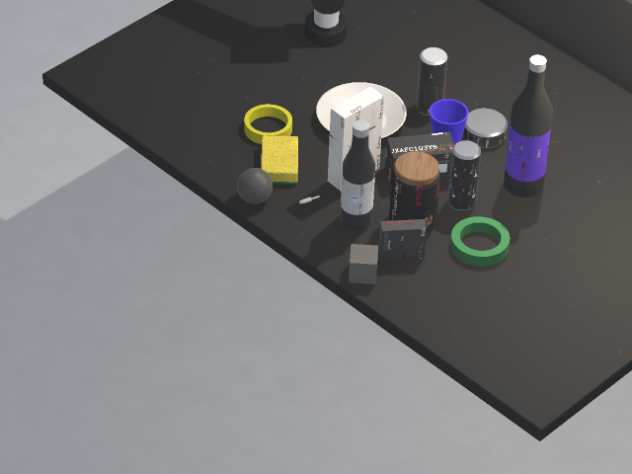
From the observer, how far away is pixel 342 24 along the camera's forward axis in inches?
193.85

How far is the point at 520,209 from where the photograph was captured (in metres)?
4.588

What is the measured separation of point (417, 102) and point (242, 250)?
2.677ft

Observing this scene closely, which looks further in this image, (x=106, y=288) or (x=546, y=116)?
(x=106, y=288)

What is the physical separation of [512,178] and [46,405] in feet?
3.758

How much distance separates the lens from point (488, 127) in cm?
470.3

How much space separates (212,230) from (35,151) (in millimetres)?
490

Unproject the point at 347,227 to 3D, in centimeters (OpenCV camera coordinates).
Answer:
(5.7, -1.7, 453.3)

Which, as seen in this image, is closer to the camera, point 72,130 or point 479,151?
point 479,151

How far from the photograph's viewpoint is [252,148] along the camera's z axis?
184.73 inches

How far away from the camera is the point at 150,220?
5.510 metres

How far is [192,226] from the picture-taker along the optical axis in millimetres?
5500

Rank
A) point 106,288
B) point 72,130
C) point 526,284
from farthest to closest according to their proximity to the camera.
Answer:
1. point 72,130
2. point 106,288
3. point 526,284

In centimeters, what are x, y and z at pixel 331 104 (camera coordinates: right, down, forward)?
(3.0, -25.9, 477.5)

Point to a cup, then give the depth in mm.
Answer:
[448, 118], 4709 mm

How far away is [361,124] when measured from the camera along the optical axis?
4.397 metres

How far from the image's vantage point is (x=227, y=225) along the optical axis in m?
5.505

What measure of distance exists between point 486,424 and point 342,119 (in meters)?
0.899
